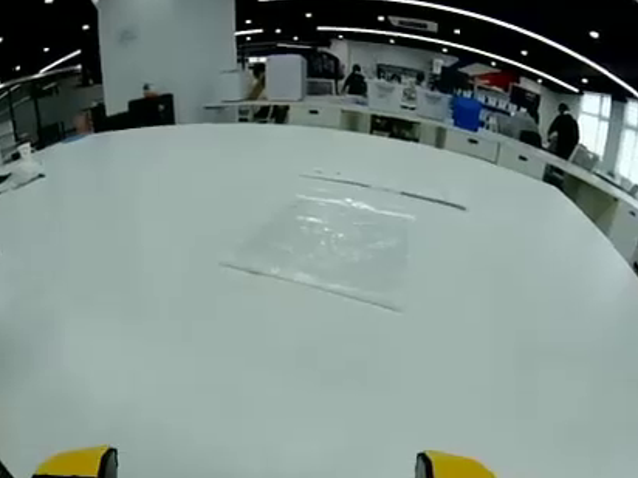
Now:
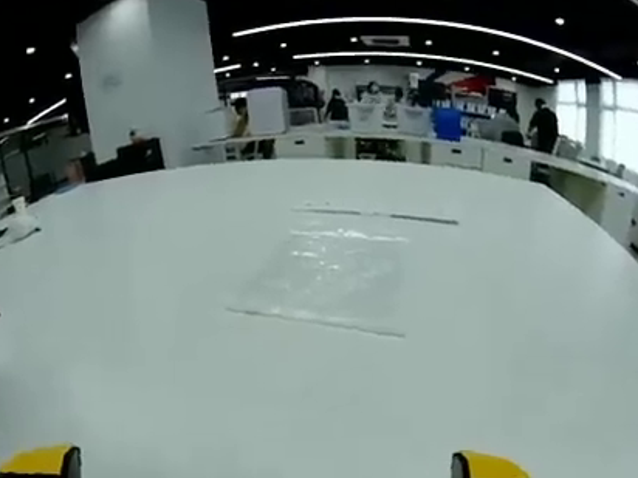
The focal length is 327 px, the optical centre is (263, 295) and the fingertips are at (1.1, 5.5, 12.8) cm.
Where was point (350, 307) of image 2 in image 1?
[352, 276]
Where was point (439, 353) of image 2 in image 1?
[436, 333]
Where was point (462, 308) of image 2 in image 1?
[464, 292]
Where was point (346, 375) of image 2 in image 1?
[342, 343]
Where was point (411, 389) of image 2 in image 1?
[405, 365]
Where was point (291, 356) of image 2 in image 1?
[288, 319]
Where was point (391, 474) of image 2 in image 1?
[378, 452]
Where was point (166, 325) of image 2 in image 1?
[164, 277]
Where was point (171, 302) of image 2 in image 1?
[171, 254]
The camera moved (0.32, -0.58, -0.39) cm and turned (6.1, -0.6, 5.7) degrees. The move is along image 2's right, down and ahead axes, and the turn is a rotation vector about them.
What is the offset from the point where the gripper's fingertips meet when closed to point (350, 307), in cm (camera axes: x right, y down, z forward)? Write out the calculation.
Same point in image 1: (352, 276)
Lens distortion: small
With the camera's turn undone = (352, 276) rotated by (-6.1, 0.6, -5.7) degrees = (355, 302)
Disparity in x = 355 - 350 = 5 px, too small to triangulate
Depth ≈ 30.7 cm
Right of the camera = (x - centre x) * depth / focal length = (350 - 263) * 30.7 / 327 = 8.2 cm
Down from the camera = (y - centre y) * depth / focal length = (307 - 295) * 30.7 / 327 = 1.1 cm
Offset = (right, down, depth) - fingertips = (8.2, 1.1, 30.7) - (1.1, 5.5, 12.8) = (7.1, -4.4, 17.9) cm
Between the fingers? no
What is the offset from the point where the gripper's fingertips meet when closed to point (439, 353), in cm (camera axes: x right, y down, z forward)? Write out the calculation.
Same point in image 1: (436, 333)
Lens distortion: too large to triangulate
Depth ≈ 23.7 cm
Right of the camera ≈ 14.3 cm
Down from the camera ≈ 4.7 cm
Offset = (right, down, depth) - fingertips = (14.3, 4.7, 23.7) - (1.1, 5.5, 12.8) = (13.2, -0.8, 10.9) cm
Between the fingers? no
